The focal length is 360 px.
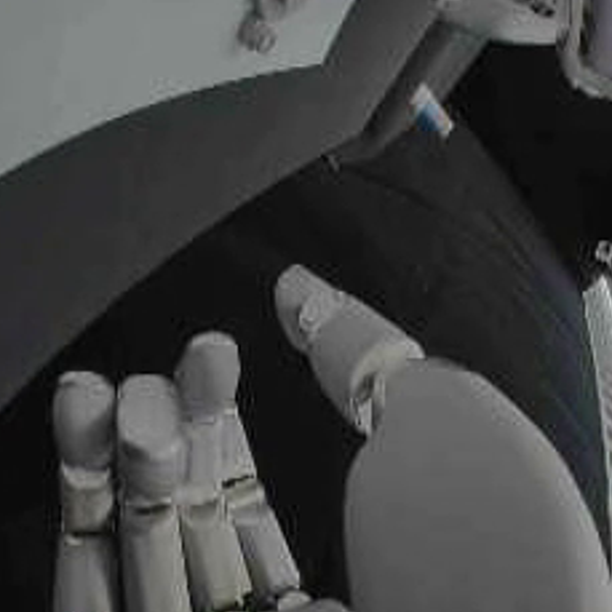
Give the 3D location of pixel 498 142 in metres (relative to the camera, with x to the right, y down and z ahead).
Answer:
(1.218, -0.889, 2.109)

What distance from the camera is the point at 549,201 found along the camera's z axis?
2.150m

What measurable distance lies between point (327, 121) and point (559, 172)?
2.280m

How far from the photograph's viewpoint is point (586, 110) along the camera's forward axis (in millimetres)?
1739

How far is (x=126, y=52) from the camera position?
5.94 inches

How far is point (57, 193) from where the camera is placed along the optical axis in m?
0.179

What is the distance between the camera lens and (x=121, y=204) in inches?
9.43

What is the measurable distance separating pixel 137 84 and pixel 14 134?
0.225ft

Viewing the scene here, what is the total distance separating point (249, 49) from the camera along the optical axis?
0.217m

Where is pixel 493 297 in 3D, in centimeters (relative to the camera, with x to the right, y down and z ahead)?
(73.4, -4.7, 132.8)

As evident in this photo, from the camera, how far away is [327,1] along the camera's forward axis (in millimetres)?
267

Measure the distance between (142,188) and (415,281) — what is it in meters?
0.914

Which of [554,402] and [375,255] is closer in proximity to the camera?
[375,255]

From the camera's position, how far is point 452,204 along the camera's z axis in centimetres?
139.8

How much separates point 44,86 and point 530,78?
245.3 cm

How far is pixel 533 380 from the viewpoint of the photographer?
132.5 cm

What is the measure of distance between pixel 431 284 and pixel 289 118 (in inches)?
32.06

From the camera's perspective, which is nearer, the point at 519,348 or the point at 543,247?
the point at 519,348

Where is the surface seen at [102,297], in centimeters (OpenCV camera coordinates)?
(-16.9, -1.1, 27.9)

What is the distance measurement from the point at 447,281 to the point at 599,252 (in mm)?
1891

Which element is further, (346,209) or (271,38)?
(346,209)

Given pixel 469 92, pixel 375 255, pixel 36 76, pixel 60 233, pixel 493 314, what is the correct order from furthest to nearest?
pixel 469 92, pixel 493 314, pixel 375 255, pixel 60 233, pixel 36 76

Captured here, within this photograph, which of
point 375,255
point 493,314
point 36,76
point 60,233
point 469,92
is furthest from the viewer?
point 469,92
